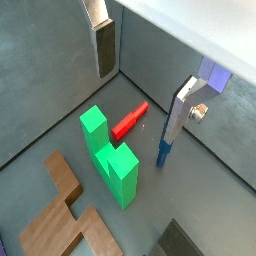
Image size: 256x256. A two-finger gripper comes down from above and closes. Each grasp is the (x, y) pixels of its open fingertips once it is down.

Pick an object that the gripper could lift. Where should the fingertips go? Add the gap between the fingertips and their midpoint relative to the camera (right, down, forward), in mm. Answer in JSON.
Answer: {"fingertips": [[80, 159], [120, 128]], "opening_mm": 76, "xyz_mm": [-37, 17, 251]}

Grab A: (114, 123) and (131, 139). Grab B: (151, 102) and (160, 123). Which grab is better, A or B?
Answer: A

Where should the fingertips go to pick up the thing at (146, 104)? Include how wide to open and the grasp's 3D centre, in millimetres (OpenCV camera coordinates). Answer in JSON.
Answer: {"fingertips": [[117, 117], [135, 137]], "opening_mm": 57, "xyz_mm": [4, -3, 347]}

